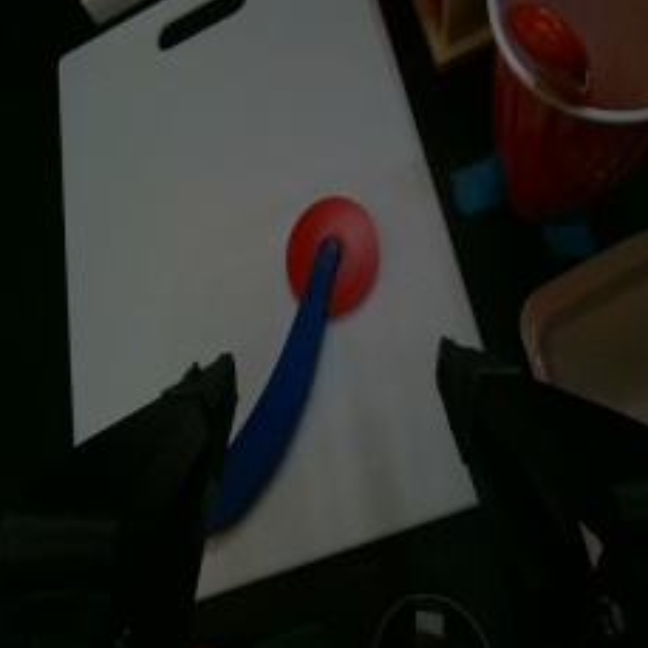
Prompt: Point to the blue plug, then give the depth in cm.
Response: Not in view.

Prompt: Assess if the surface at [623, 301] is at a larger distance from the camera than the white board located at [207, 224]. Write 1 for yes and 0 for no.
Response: 0

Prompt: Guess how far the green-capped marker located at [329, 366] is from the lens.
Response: No green-capped marker in view.

